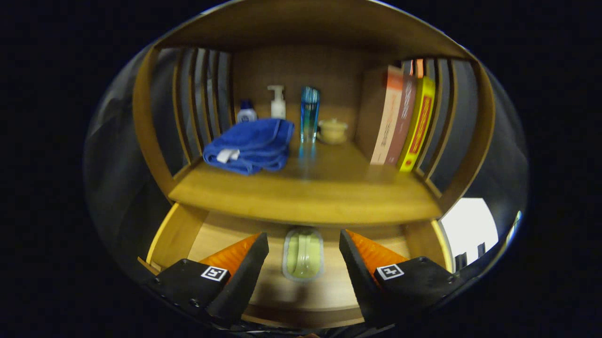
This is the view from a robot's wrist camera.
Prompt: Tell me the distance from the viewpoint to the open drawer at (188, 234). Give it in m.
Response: The distance between the lens and the open drawer at (188, 234) is 0.257 meters.

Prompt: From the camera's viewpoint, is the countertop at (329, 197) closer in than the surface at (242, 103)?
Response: Yes.

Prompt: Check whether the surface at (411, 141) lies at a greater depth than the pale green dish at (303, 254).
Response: Yes.

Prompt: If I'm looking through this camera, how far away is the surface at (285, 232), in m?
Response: The surface at (285, 232) appears at a camera distance of 0.332 meters.

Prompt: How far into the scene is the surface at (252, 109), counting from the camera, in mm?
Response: The surface at (252, 109) has a depth from the camera of 453 millimeters.

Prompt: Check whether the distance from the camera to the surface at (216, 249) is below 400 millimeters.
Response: Yes.

